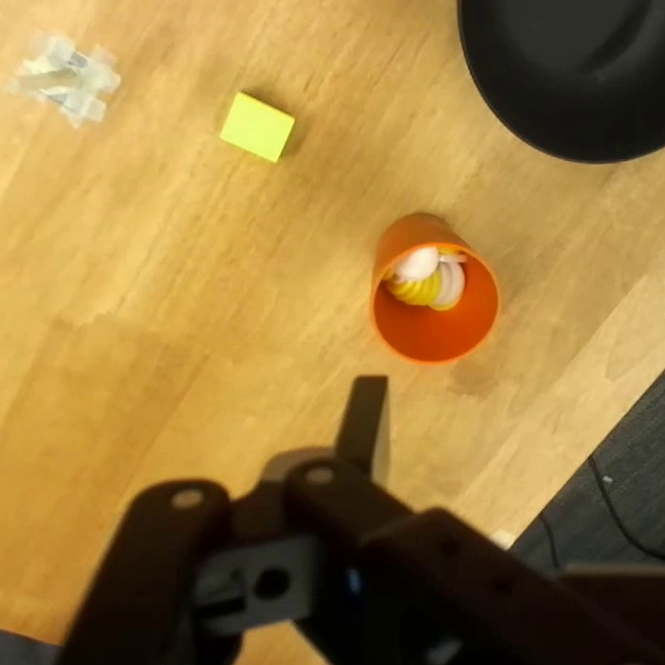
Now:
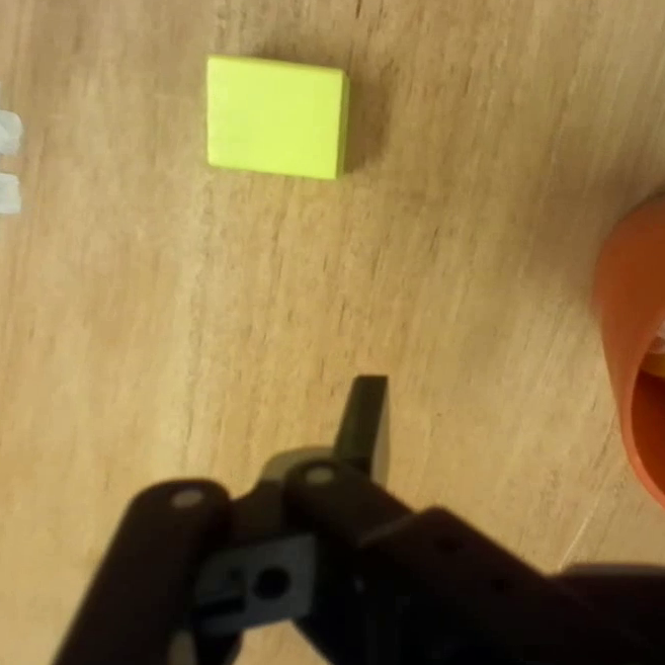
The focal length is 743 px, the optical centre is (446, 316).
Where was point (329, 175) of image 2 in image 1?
[273, 160]
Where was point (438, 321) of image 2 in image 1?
[297, 242]
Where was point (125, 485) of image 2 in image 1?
[96, 283]
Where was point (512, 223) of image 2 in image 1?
[347, 205]
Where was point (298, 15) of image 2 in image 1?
[276, 80]
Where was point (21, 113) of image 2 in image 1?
[122, 76]
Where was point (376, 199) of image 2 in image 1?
[285, 174]
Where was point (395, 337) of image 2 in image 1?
[273, 244]
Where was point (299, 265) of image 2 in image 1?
[236, 193]
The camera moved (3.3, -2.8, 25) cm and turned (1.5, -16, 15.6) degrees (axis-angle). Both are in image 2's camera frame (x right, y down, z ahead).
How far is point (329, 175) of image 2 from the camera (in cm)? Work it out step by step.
Same point in image 1: (273, 160)
Lens distortion: small
Without the rotation = (273, 160) rotated by (-1.5, 16, -15.6) degrees = (450, 207)
Shift in x = 450 - 329 = 121 px
Pixels from centre = 450 - 446 = 4 px
Depth = (focal length * move right - pixels from centre * move ahead) / shift = (743 * 3.3 - 4 * 25) / 121 = (2451.9 - 100) / 121 = 2351.9 / 121 = 19.4 cm
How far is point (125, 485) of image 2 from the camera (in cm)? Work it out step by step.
Same point in image 1: (96, 283)
Lens distortion: small
Without the rotation = (96, 283) rotated by (-1.5, 16, -15.6) degrees = (329, 365)
Shift in x = 329 - 125 = 204 px
Pixels from centre = 329 - 446 = -117 px
Depth = (focal length * move right - pixels from centre * move ahead) / shift = (743 * 3.3 - (-117) * 25) / 204 = (2451.9 - (-2925)) / 204 = 5376.9 / 204 = 26.4 cm
